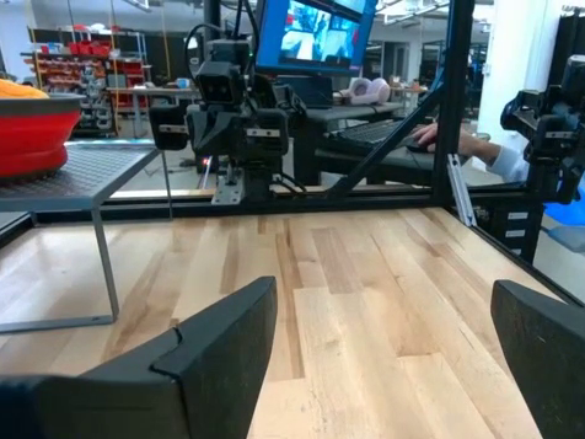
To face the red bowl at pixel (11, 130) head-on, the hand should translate 318 millimeters to the left and 14 millimeters up.
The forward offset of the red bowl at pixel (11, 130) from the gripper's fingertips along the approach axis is 266 millimeters.
